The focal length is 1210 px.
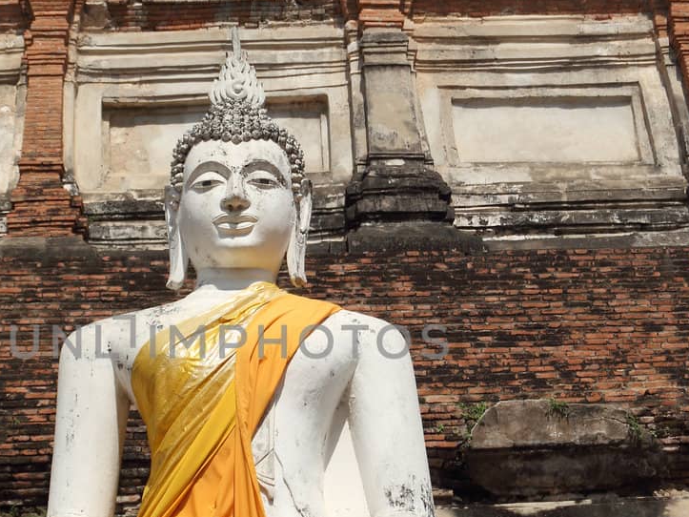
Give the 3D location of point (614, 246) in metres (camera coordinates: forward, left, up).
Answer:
(9.38, -2.02, 0.08)

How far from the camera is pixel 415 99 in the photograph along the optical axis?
10.4 m

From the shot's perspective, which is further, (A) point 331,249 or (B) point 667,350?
(A) point 331,249

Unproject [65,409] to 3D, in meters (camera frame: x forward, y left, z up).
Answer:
(3.71, 0.87, -0.47)

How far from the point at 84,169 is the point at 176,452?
271 inches

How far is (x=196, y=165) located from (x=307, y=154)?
6282mm

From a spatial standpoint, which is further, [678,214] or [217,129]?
[678,214]

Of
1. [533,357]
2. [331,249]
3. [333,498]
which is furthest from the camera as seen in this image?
[331,249]

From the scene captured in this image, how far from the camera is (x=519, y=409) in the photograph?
6.18 meters

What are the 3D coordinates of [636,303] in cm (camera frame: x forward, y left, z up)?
(724, -169, -27)

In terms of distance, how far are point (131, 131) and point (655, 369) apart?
18.0ft

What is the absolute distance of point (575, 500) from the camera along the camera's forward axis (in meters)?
6.16

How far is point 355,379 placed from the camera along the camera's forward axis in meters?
3.74

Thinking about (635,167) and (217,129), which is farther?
(635,167)

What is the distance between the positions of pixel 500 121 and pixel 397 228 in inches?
80.5

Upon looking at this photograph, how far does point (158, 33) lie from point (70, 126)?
1238 mm

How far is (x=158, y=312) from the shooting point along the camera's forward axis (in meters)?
3.87

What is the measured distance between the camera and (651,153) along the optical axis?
34.9ft

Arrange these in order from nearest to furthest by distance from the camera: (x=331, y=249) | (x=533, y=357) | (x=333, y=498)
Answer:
(x=333, y=498) → (x=533, y=357) → (x=331, y=249)

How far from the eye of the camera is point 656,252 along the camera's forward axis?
7.66m

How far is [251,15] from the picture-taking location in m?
10.9

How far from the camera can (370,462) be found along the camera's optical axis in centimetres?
359

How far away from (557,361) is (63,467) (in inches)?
149
